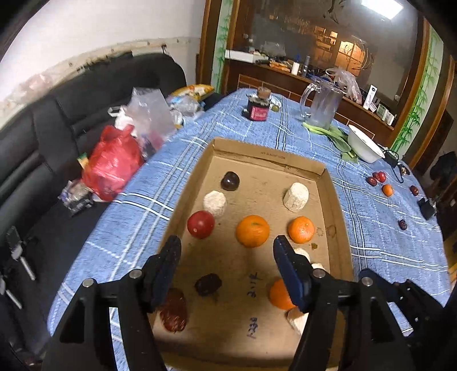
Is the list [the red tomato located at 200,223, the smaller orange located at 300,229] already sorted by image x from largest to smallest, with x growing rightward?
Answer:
no
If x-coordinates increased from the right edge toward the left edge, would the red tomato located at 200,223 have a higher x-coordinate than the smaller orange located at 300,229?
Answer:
yes
